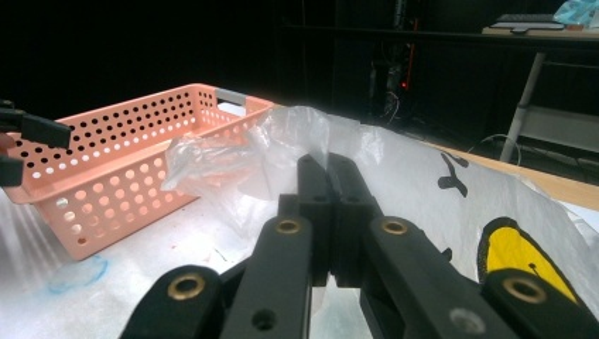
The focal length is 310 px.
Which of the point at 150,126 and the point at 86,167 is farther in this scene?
the point at 150,126

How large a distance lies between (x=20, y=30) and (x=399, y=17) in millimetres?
1819

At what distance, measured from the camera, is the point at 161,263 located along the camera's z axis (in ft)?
0.956

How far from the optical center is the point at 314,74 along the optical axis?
1.541 meters

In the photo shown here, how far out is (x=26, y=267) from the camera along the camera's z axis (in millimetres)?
294

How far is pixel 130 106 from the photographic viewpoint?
0.468m

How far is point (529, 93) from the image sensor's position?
51.58 inches

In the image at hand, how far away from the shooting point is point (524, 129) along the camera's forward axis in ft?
4.637

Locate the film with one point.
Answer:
(283, 141)

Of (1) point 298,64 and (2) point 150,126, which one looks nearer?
(2) point 150,126

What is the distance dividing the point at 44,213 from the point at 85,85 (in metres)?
0.861

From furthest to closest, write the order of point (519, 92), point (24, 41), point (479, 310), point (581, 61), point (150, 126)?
point (519, 92)
point (581, 61)
point (24, 41)
point (150, 126)
point (479, 310)

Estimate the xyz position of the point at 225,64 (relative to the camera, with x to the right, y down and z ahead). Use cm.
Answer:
(-33.8, -48.3, 140.9)

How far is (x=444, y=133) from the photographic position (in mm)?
1813

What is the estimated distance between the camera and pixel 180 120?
53.5cm

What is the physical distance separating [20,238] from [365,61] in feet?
5.424

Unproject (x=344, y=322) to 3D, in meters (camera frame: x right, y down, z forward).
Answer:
(0.033, 0.113, 0.224)

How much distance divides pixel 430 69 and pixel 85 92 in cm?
169.4
